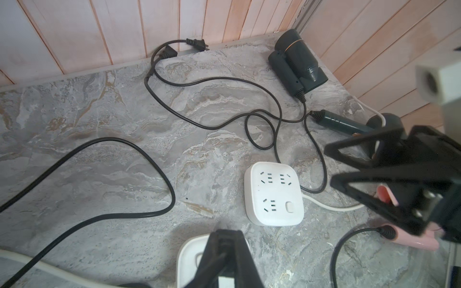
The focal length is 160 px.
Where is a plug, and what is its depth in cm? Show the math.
Pixel: (199, 44)
Opposite edges: (189, 44), (208, 45)
Size in the image = √((208 - 189)² + (45 - 44)²) = 19 px
True size ≈ 4.5 cm
Distance = focal length · true size / size in the image = 160 · 4.5 / 19 = 37.9 cm
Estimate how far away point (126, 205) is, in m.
0.219
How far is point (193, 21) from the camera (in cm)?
35.1
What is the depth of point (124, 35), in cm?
29.1
